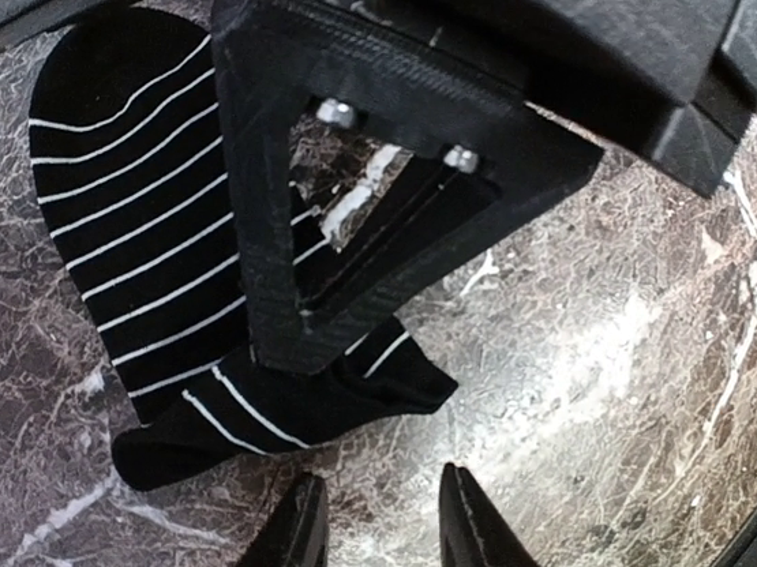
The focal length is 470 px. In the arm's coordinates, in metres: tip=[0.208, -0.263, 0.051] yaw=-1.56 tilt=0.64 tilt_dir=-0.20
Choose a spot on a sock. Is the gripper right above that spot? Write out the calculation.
Sock: at (126, 134)
Going straight down, the gripper lands at: (360, 443)
Gap right in the picture ~ -0.076 m
Gap up in the picture ~ 0.096 m
Picture right, in the arm's axes = (cos(yaw), sin(yaw)) = (cos(-1.56), sin(-1.56)) = (0.011, -1.000)
Picture up, in the arm's axes = (-sin(yaw), cos(yaw)) = (1.000, 0.011)
Move = gap right * picture right + gap up * picture up = -0.076 * (0.011, -1.000) + 0.096 * (1.000, 0.011) = (0.095, 0.077) m
New position = tip + move = (0.208, -0.263) + (0.095, 0.077) = (0.303, -0.186) m
Length of the move = sqrt(0.095**2 + 0.077**2) = 0.122 m
Lined up (within 0.02 m)? 0.122 >= 0.02, so no
